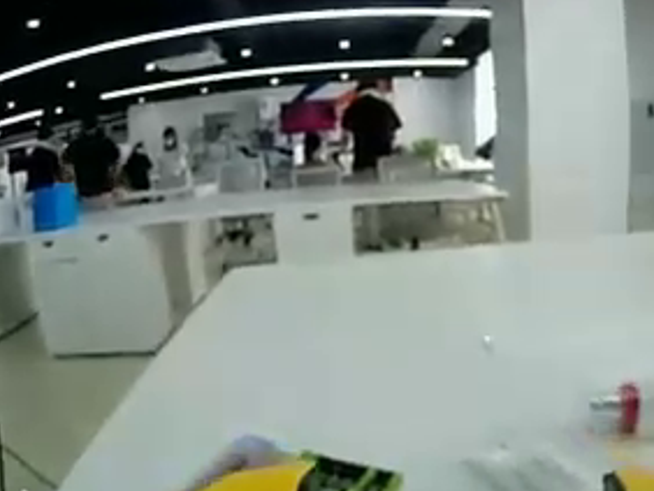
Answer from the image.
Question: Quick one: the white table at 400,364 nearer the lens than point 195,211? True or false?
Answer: true

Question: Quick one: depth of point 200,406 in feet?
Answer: 1.6 feet

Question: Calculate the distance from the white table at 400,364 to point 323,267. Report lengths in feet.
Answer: 1.8 feet

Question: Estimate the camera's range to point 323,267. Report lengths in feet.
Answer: 3.5 feet

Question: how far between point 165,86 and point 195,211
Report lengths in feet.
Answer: 11.3 feet

